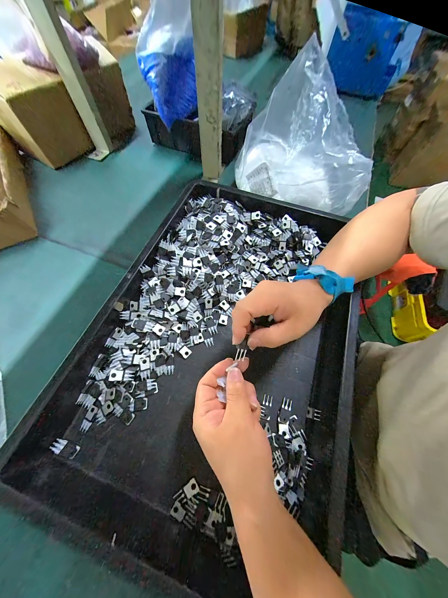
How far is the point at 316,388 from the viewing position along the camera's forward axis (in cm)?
30.2

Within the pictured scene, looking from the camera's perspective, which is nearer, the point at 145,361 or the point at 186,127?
the point at 145,361

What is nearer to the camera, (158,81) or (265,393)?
(265,393)

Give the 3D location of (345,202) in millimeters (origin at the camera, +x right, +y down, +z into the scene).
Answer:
(231, -182, 361)

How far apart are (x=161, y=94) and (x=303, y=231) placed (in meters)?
0.545

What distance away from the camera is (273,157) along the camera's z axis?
535mm

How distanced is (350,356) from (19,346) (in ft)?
1.898

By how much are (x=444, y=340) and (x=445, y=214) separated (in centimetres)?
15.5

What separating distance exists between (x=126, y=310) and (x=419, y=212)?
0.452 metres

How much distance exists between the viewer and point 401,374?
27.9 cm

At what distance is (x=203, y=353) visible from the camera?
33.4 cm

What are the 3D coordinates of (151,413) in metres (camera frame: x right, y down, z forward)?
(-0.111, 0.175, 0.291)

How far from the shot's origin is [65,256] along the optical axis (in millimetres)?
435

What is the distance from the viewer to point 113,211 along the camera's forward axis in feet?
2.135

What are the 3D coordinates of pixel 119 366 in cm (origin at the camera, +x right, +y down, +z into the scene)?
(-15.8, 10.3, 28.9)

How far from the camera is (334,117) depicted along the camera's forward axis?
0.349m

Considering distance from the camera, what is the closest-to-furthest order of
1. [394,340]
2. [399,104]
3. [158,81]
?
[158,81] → [394,340] → [399,104]

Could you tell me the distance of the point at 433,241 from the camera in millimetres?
244

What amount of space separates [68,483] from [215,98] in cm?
70.7

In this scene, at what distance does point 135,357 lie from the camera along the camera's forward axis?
0.297 meters

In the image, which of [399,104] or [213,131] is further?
[399,104]

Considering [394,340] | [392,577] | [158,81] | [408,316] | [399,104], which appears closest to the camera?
[392,577]

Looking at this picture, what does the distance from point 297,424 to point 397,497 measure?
16.7 centimetres
